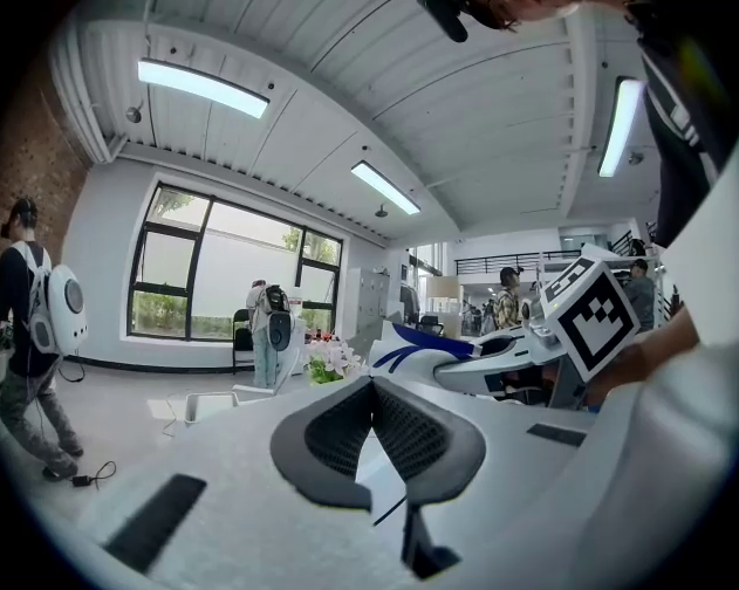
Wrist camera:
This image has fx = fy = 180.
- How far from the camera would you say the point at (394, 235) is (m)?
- 4.204 m.
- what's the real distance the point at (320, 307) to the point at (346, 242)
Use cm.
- 149.5 cm.
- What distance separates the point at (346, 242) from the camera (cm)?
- 374.3 cm.
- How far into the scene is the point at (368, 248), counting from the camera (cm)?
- 411.0 cm.
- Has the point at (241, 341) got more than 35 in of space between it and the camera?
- Yes.
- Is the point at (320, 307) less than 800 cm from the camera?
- Yes.
